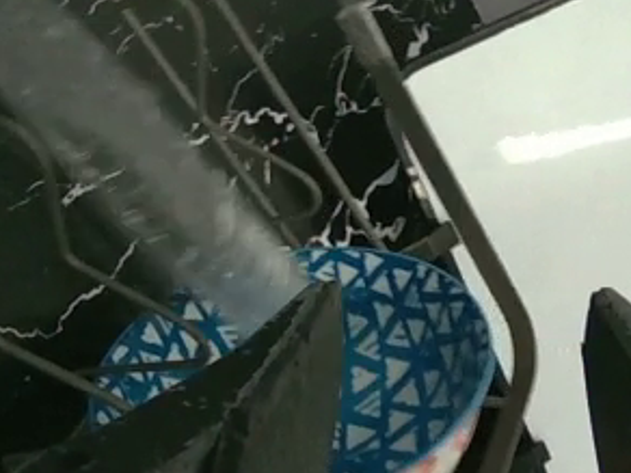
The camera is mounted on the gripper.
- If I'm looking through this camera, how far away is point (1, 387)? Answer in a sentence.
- From the look of it, point (1, 387) is 11.2 inches from the camera.
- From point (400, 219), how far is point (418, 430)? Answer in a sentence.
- The 3D distance between point (400, 219) and point (418, 430) comes to 8.8 inches.
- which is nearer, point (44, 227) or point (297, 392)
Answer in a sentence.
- Between point (44, 227) and point (297, 392), the one that comes first in depth is point (297, 392).
